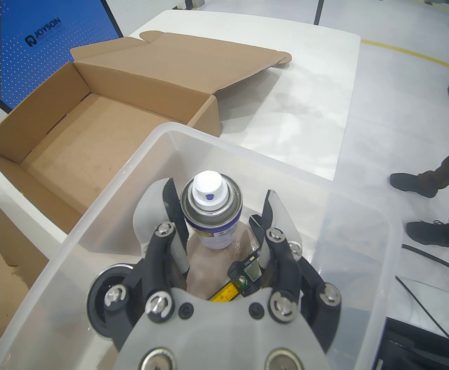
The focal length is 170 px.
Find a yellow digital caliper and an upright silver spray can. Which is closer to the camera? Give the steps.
Yellow digital caliper: at (245, 273), depth ~ 16.7 cm
Upright silver spray can: at (214, 228), depth ~ 11.0 cm
Depths: 11.0 < 16.7
Answer: upright silver spray can
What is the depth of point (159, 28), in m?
0.45
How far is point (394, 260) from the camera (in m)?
0.09
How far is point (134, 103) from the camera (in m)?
0.30
